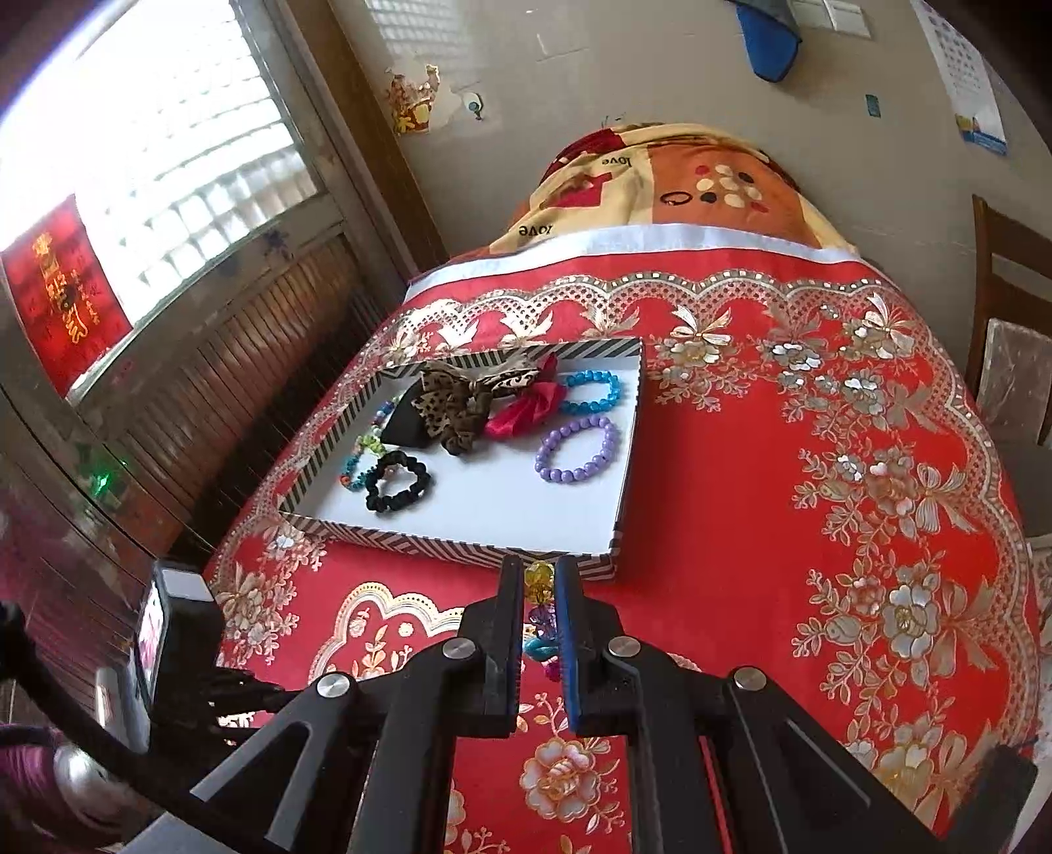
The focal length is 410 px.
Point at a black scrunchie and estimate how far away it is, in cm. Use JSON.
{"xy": [378, 502], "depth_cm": 34.6}
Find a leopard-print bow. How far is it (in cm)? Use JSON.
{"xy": [454, 401], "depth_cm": 38.9}
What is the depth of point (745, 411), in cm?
30.4
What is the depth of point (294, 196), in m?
0.56
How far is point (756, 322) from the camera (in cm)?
36.9
